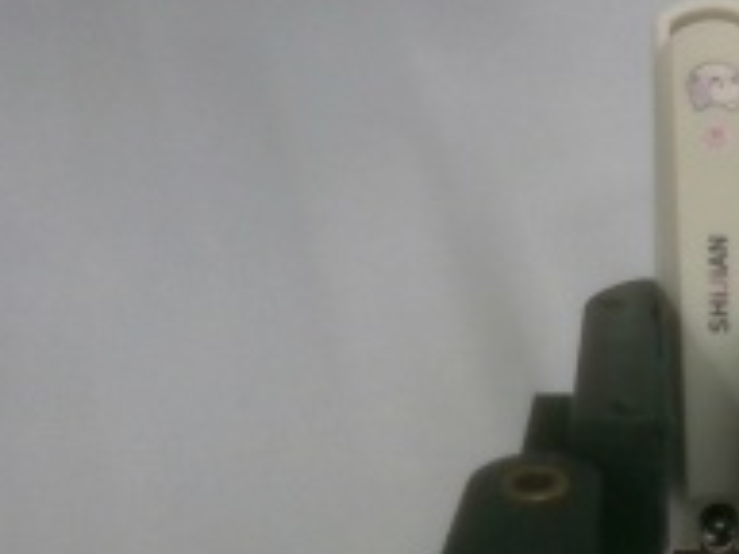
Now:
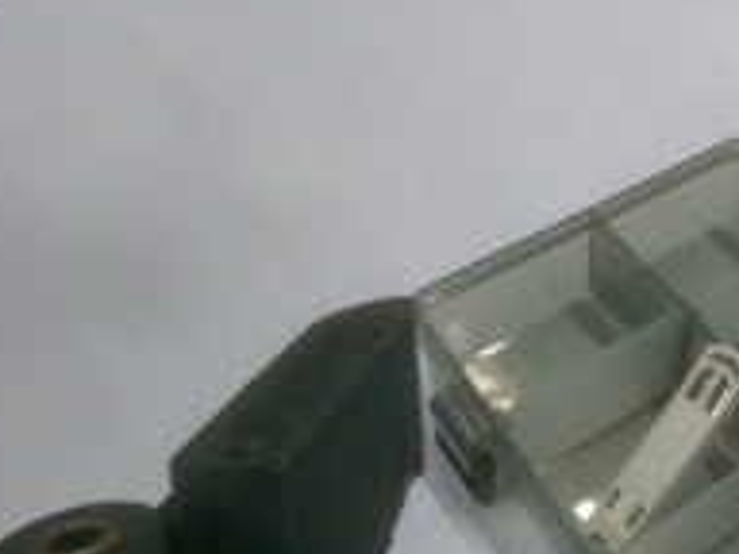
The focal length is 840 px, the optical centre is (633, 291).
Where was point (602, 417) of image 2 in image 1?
out of view
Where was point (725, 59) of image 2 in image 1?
out of view
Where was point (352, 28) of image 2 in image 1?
out of view
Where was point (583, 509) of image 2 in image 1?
out of view
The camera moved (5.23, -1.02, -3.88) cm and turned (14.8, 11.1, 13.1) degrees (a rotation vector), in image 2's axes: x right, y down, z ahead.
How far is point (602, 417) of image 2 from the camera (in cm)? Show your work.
Match in image 1: out of view, so can't triangulate
Depth ≈ 24.9 cm
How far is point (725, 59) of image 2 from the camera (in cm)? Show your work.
Match in image 1: out of view, so can't triangulate
Depth ≈ 38.9 cm
